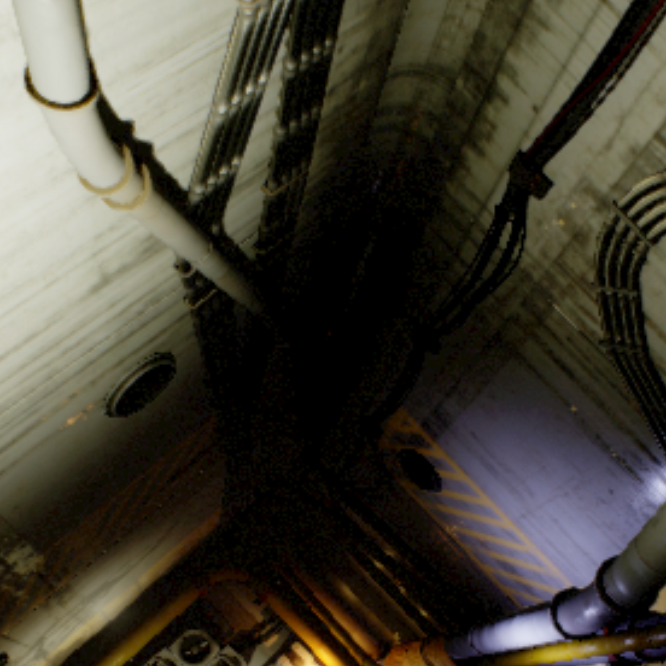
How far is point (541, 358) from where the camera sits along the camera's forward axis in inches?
316

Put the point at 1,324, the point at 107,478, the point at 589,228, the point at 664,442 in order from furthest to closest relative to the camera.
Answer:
1. the point at 107,478
2. the point at 664,442
3. the point at 589,228
4. the point at 1,324

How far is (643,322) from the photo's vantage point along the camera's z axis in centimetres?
667

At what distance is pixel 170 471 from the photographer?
1084cm

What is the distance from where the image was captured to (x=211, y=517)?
15778 millimetres

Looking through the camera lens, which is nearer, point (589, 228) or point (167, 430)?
point (589, 228)

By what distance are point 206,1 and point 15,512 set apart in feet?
17.4

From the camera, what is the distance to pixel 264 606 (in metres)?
17.0

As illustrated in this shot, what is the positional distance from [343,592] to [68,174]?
44.9ft

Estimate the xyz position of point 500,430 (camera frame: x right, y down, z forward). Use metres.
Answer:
(2.08, 1.26, 9.38)

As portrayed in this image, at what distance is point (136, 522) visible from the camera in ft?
37.7

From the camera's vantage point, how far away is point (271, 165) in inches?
250

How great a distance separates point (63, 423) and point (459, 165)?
4.25 metres

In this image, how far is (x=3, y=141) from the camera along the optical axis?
165 inches

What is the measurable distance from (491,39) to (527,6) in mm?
448

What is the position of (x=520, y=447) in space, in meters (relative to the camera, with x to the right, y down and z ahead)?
(2.30, 1.45, 9.27)

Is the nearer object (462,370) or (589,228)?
(589,228)

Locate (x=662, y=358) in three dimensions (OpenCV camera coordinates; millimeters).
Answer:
(2907, 269, 6749)

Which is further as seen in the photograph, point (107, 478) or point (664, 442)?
point (107, 478)

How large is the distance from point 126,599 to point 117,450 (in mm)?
8463

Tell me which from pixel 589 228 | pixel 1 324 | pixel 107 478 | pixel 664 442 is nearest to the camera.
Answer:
pixel 1 324

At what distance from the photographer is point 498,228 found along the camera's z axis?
735 centimetres

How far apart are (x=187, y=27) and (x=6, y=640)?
9649 mm
